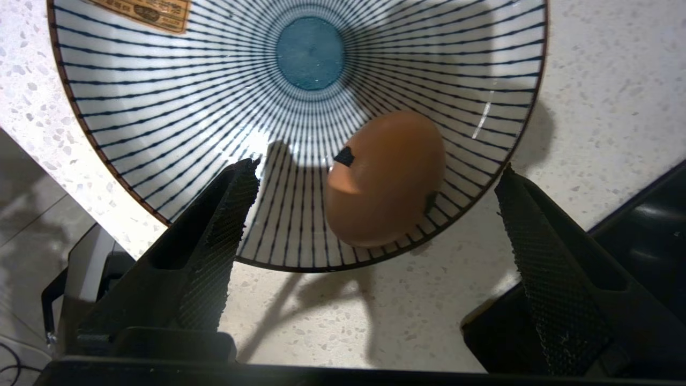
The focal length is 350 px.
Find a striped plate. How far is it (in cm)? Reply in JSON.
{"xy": [263, 86], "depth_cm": 15.0}
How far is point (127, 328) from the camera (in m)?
0.061
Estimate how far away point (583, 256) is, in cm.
8.3
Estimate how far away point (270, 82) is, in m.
0.150
